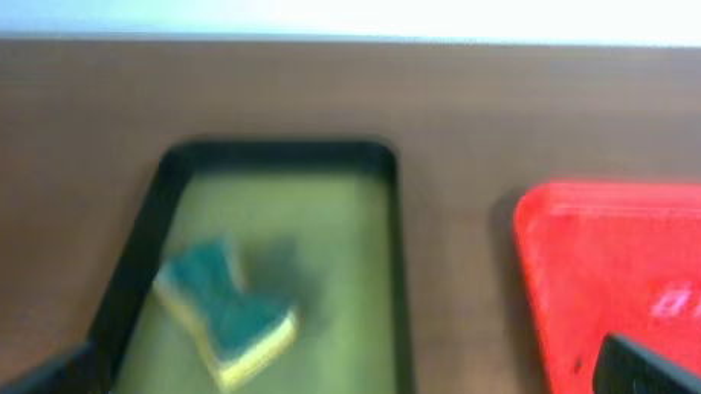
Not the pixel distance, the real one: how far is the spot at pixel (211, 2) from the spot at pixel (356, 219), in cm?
about 35.5 cm
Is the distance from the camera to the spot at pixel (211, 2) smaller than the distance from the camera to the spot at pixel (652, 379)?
no
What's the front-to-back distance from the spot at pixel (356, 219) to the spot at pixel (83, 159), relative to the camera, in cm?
about 6.4 cm
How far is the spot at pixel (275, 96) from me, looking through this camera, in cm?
about 51.8 cm
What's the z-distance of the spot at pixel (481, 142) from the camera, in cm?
about 46.0 cm
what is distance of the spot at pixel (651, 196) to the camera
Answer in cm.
about 39.6 cm
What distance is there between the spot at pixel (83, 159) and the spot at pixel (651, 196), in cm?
about 49.3 cm
